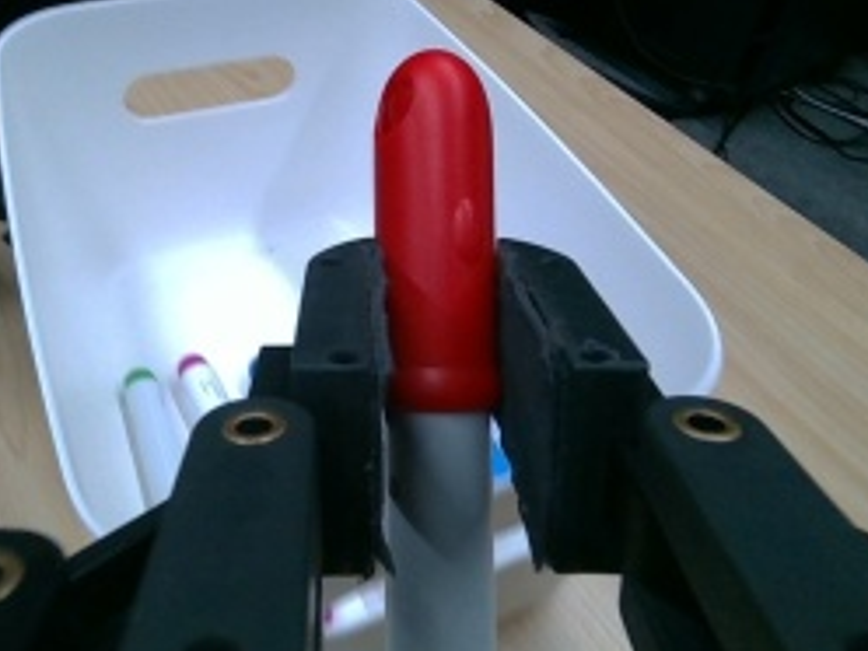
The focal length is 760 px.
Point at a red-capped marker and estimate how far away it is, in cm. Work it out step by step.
Pixel: (432, 124)
Edge pixels: (431, 50), (439, 411)
Span in pixels = √((439 - 431)² + (411 - 50)²) = 361 px
True span ≈ 4.9 cm
Distance = focal length · true span / span in pixels = 760 · 4.9 / 361 = 10.3 cm
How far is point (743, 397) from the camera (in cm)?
38.5
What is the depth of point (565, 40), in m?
1.830
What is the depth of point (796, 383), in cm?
39.4
